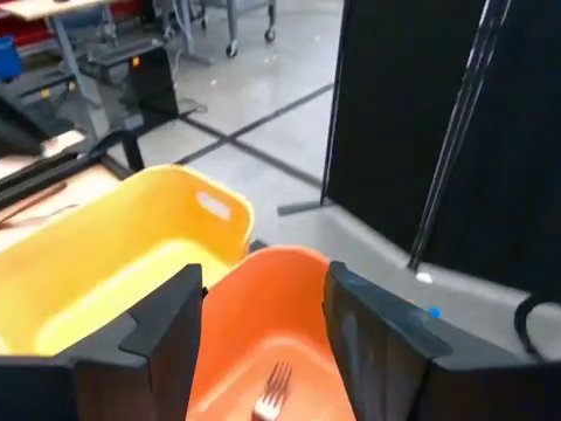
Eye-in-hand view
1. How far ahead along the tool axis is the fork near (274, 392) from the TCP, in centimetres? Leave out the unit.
18.8
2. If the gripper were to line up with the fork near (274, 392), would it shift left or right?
right
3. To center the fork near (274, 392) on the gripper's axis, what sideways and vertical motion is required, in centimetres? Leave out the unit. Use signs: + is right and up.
3.4, -23.9
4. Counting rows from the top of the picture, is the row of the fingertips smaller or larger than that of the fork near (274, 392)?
smaller
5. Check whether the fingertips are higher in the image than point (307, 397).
yes
